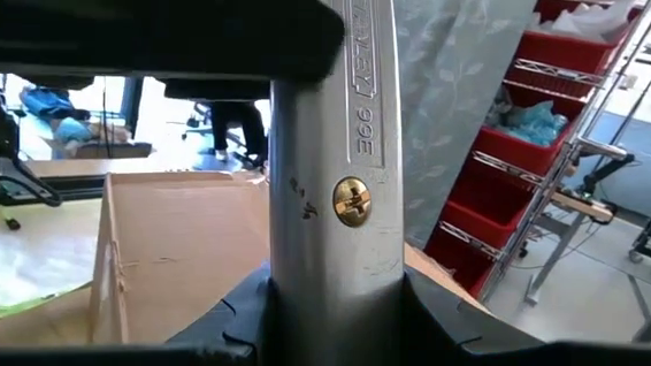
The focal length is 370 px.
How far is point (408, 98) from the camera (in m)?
1.68
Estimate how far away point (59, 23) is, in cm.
6.5
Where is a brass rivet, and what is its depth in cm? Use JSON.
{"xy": [352, 199], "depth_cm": 8.2}
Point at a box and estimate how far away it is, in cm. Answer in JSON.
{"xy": [184, 230], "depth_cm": 29.1}
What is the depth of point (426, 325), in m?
0.07
